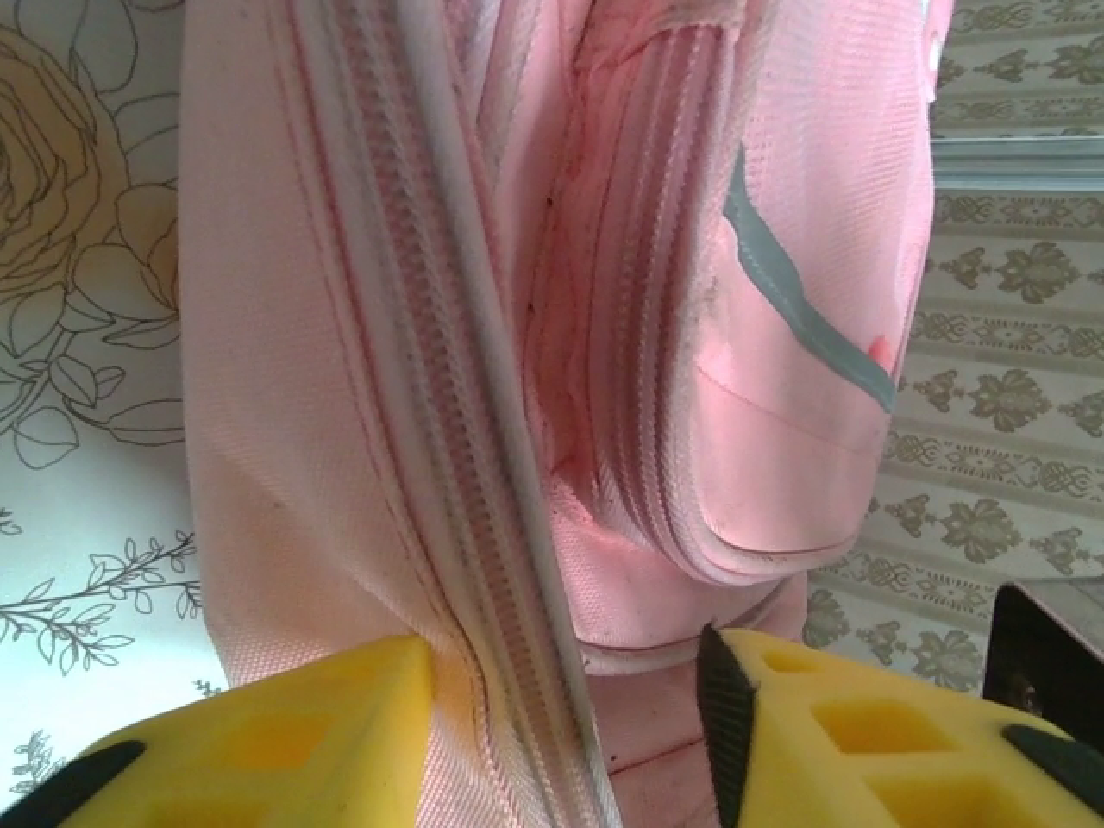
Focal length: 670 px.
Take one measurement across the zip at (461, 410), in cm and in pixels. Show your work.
True size ≈ 1.5 cm
Edges: (388, 427), (519, 398)
Apparent size = sqrt((519 - 388)^2 + (427 - 398)^2) = 134 px
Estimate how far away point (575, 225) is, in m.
0.11
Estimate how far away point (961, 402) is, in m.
0.72
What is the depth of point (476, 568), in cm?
7.8
